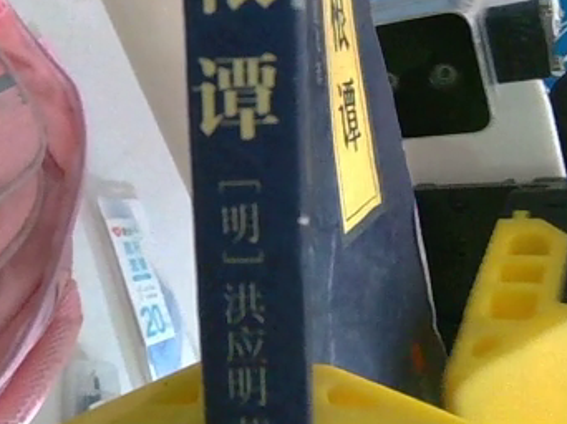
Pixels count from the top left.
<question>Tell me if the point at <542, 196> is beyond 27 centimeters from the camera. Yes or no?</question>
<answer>No.</answer>
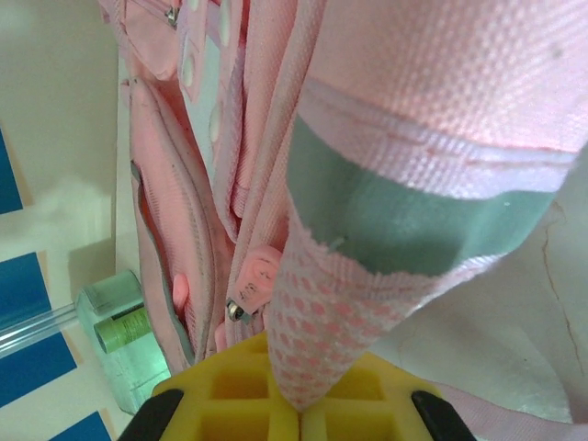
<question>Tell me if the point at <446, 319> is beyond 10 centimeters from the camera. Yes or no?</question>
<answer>Yes.</answer>
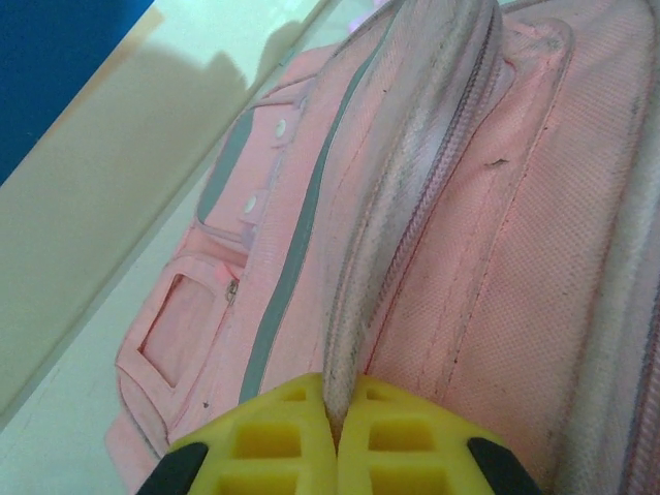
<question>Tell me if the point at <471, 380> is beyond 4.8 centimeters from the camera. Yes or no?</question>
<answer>Yes.</answer>
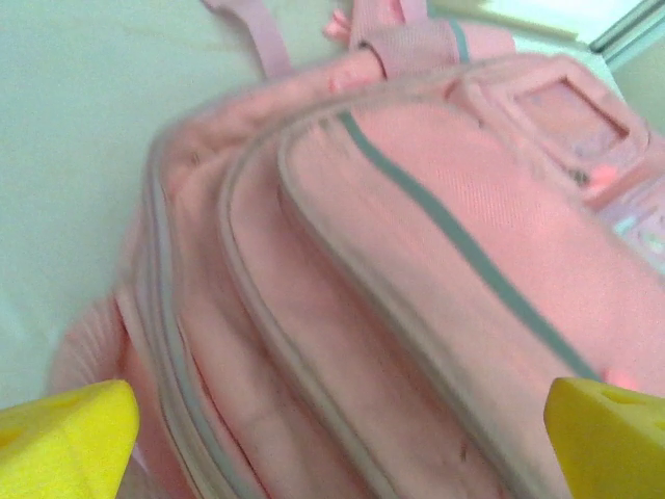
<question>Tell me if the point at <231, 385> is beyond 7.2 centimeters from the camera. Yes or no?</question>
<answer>Yes.</answer>
